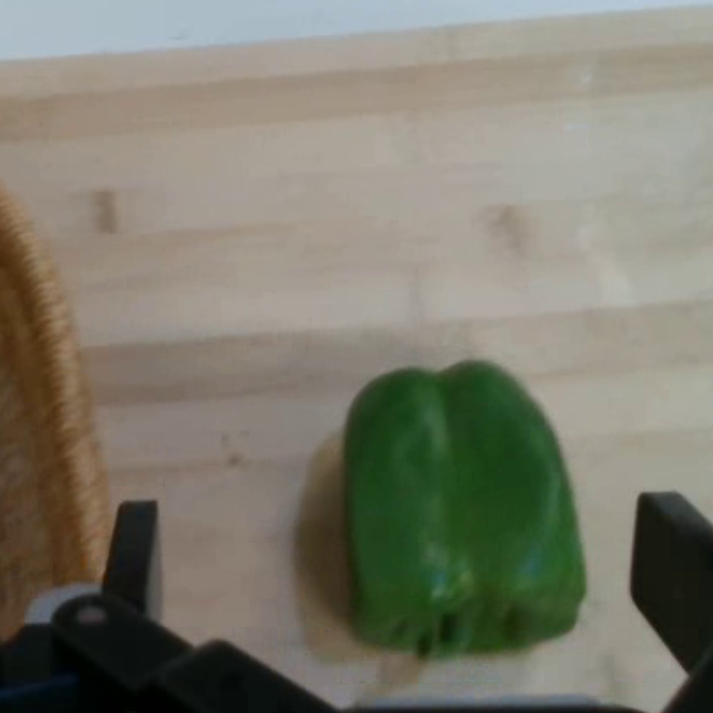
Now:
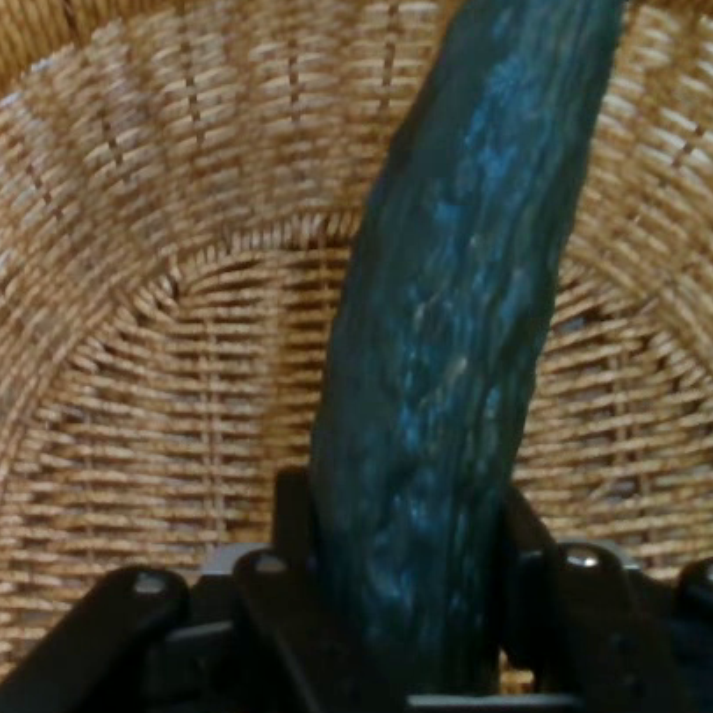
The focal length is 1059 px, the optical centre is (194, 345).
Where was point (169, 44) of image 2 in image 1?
out of view
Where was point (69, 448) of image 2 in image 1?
out of view
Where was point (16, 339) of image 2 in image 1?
out of view
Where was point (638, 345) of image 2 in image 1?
out of view
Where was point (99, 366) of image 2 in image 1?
out of view
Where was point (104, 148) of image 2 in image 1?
out of view
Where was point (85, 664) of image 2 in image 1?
on the gripper
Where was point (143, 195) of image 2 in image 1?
out of view
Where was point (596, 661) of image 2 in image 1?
on the gripper
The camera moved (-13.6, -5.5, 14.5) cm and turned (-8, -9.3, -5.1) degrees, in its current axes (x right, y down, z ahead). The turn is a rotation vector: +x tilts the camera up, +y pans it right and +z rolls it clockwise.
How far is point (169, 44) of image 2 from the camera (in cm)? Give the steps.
In image 1: out of view, so can't triangulate
Estimated depth ≈ 23.2 cm
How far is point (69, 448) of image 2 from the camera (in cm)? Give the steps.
In image 1: out of view, so can't triangulate
Estimated depth ≈ 24.5 cm
